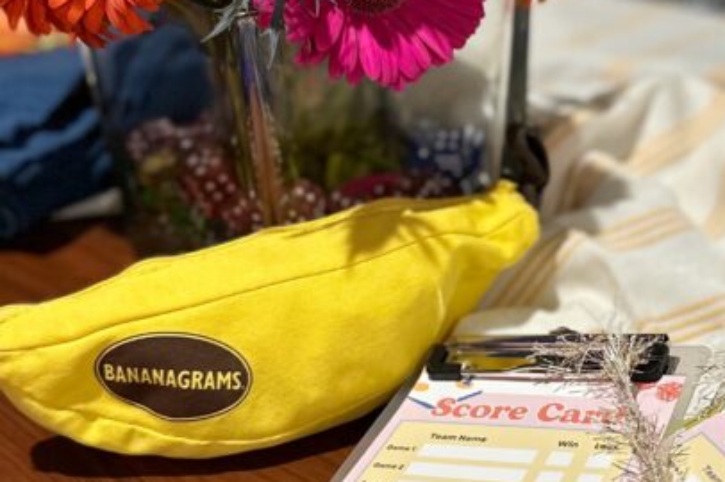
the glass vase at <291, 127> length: 187 millimeters
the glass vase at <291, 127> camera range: 740 millimeters
